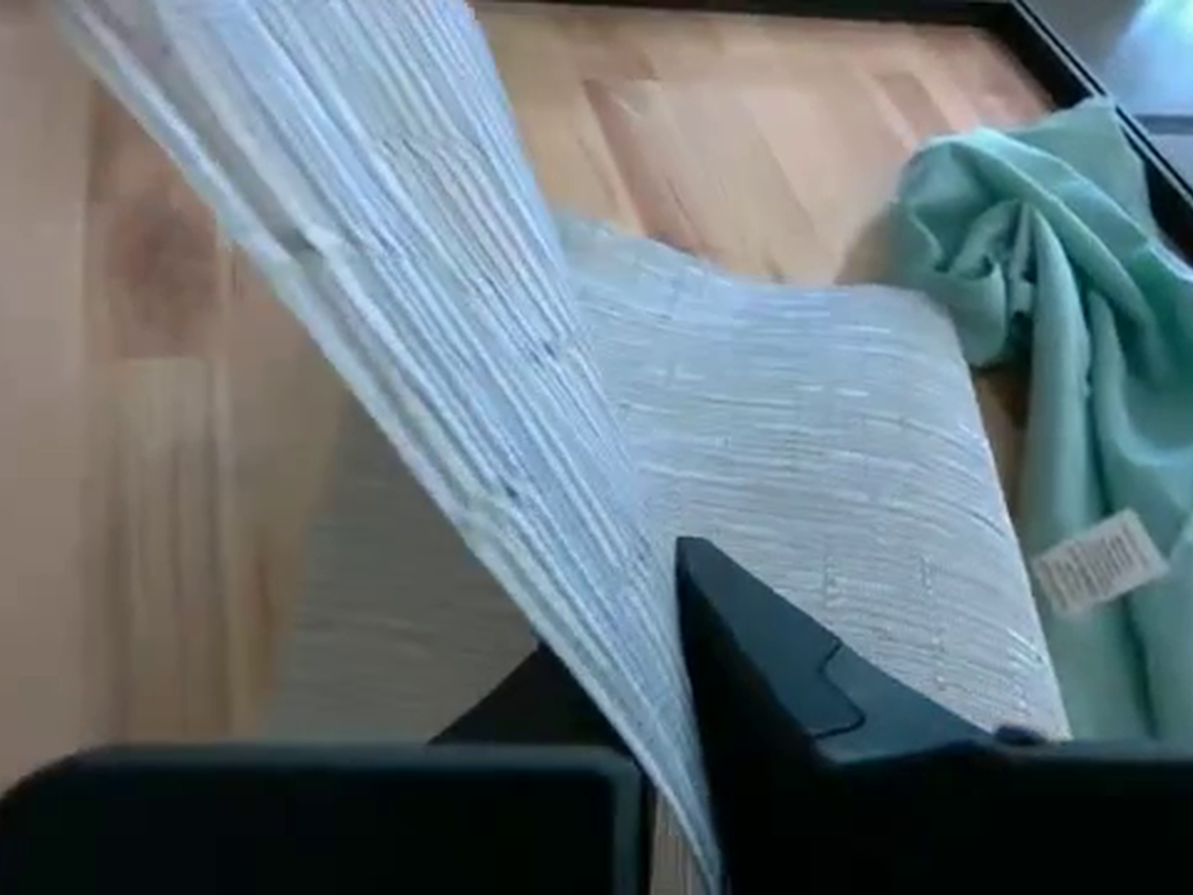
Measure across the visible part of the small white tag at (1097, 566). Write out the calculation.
Actual size ≈ 2.4 cm
Endpoints: (1081, 532), (1113, 597)
Size in pixels = √((1113 − 1081)² + (597 − 532)²) = 72 px
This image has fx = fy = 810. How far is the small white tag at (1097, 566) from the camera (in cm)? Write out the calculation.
Distance from the camera = focal length × actual size ÷ size in pixels = 810 × 2.4 ÷ 72 = 27.0 cm
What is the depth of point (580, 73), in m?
0.416
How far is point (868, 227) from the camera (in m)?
0.409
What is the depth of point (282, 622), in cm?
24.3
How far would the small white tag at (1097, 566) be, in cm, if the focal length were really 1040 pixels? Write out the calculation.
Distance from the camera = focal length × actual size ÷ size in pixels = 1040 × 2.4 ÷ 72 = 34.7 cm
